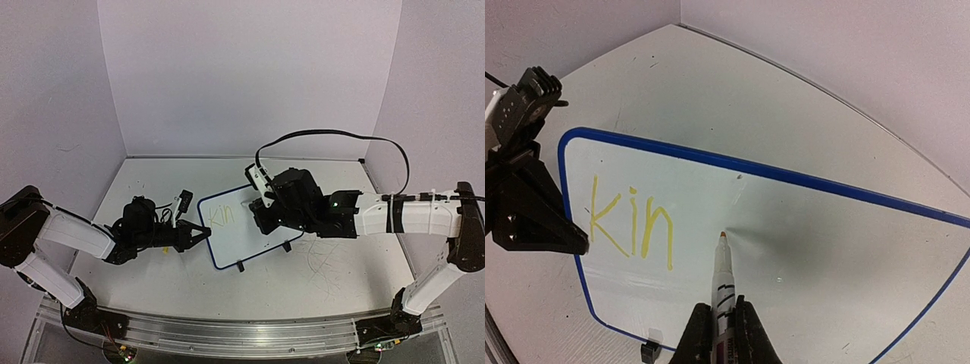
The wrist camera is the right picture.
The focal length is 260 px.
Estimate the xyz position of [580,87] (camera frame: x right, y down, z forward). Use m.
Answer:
(-0.300, -0.205, 0.477)

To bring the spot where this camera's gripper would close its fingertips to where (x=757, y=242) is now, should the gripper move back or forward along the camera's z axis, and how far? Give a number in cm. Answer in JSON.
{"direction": "forward", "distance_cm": 5.3}

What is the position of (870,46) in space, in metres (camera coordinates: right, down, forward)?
(0.297, -0.272, 0.411)

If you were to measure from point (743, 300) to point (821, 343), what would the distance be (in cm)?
15.5

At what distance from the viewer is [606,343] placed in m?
0.24

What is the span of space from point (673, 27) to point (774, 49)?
29.8cm

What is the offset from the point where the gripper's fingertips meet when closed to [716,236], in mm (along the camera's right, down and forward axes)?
(-5, -20, 56)

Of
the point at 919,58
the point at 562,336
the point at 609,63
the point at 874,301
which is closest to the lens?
the point at 874,301

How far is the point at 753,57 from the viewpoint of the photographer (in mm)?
563

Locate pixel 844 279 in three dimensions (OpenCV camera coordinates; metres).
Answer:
(0.080, 0.063, 0.150)

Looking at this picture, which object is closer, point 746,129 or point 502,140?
point 502,140

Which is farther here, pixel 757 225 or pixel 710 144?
pixel 710 144

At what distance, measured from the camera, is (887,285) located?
14.7cm

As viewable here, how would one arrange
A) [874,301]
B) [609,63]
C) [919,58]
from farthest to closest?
1. [609,63]
2. [919,58]
3. [874,301]

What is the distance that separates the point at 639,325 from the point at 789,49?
604mm

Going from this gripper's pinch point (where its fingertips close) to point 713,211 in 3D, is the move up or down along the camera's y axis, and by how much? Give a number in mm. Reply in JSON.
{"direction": "up", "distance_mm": 36}

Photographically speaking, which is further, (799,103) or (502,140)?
(799,103)

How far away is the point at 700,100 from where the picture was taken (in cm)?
46.1

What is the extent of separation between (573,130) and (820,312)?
0.679ft

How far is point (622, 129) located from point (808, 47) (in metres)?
0.43

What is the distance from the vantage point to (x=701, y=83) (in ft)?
1.61

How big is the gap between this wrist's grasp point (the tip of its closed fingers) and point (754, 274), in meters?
0.07

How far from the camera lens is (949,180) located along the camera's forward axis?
0.40 meters

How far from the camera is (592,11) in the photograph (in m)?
0.47

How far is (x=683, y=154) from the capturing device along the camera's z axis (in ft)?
0.43

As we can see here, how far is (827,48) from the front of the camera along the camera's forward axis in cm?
48.0

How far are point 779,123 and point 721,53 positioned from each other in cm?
25.0
